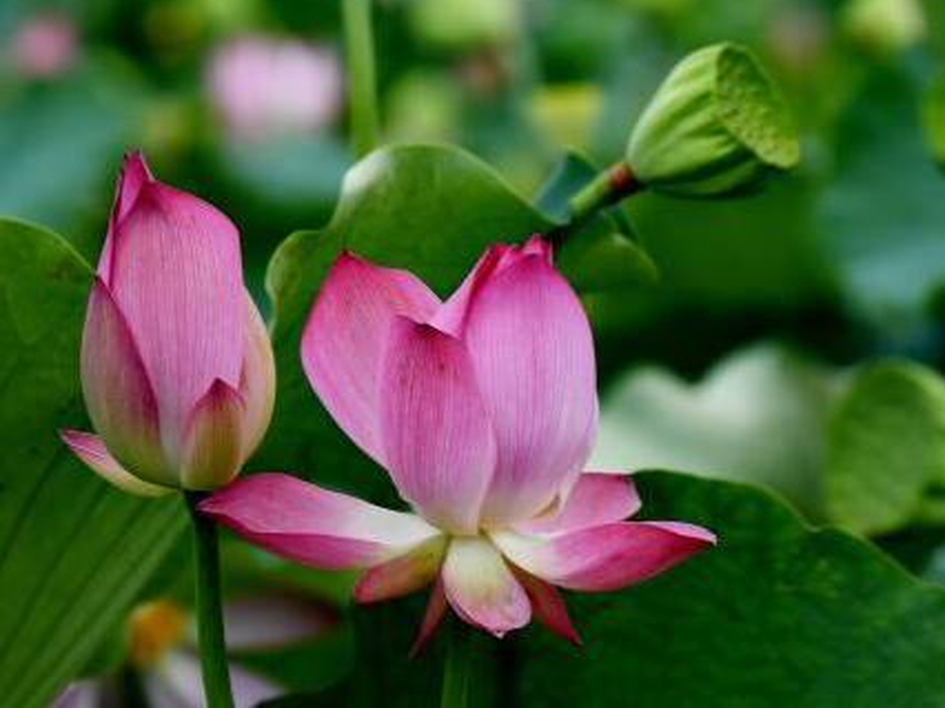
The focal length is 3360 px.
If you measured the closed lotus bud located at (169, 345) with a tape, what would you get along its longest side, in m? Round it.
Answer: 0.11 m
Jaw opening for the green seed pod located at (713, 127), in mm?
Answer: 64 mm
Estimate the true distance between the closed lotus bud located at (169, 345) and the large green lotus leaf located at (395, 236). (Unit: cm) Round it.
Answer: 20 cm
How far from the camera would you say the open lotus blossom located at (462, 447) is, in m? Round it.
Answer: 1.12 m
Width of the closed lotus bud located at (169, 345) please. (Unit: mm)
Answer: 63 mm
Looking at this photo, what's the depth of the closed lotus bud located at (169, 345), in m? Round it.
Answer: 1.13 m
